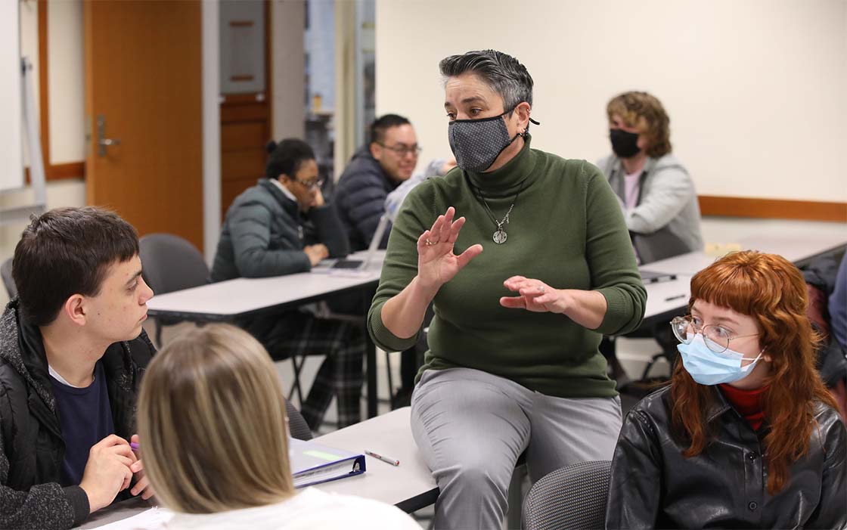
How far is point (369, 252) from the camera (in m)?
4.141
